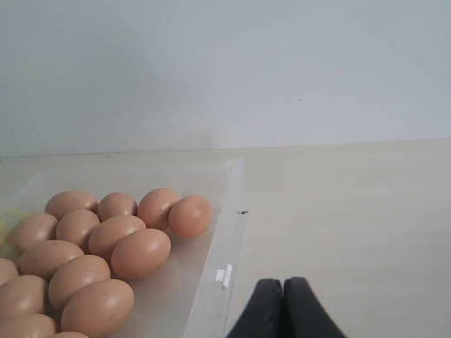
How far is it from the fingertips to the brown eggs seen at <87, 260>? roughly 30.9 centimetres
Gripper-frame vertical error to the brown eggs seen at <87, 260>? down 11.6 centimetres
